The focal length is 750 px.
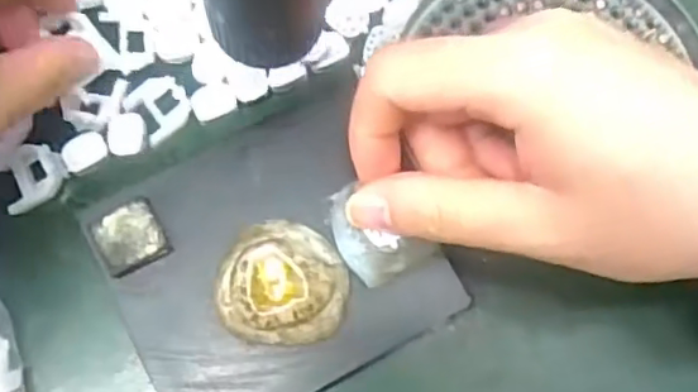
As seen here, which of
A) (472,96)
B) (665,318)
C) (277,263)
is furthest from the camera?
(665,318)

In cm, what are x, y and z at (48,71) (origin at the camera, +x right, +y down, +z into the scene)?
(-9.8, -4.1, 24.4)

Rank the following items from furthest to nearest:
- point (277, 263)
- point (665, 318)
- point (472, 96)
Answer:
point (665, 318)
point (277, 263)
point (472, 96)

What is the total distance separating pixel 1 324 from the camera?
0.256 m

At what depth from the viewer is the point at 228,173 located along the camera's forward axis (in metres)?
0.256

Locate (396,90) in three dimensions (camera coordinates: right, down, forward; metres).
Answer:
(0.014, -0.030, 0.213)

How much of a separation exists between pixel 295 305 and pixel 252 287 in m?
0.015

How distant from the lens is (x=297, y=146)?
258mm

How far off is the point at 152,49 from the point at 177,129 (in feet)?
0.104

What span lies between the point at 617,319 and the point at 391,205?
0.098m

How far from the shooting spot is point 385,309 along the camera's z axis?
0.245 metres

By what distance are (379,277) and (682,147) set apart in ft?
0.329

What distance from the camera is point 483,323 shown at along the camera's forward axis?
0.876 feet

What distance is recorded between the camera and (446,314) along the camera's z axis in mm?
248

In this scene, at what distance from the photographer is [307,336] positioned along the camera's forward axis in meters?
0.241

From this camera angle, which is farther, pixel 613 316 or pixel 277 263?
pixel 613 316

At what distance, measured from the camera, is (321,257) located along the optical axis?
24.3cm

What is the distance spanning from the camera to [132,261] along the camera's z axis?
0.786 feet

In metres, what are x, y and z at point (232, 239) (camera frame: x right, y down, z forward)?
(-0.039, 0.015, 0.249)

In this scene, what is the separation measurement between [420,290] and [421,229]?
0.096 ft

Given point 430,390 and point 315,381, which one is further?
point 430,390
